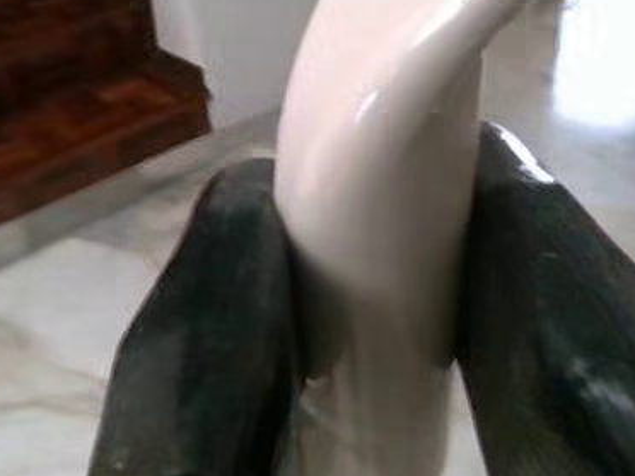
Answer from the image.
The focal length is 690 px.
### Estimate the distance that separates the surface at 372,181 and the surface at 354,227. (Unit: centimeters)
0.6 cm

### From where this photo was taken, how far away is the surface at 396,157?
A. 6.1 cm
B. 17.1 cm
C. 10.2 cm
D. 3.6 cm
A

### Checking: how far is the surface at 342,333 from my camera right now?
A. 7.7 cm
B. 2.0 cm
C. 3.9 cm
A

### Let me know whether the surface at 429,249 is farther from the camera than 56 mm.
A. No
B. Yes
B

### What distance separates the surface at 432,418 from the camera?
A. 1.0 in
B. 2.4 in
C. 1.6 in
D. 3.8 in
D

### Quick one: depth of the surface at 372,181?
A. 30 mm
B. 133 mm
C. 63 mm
C

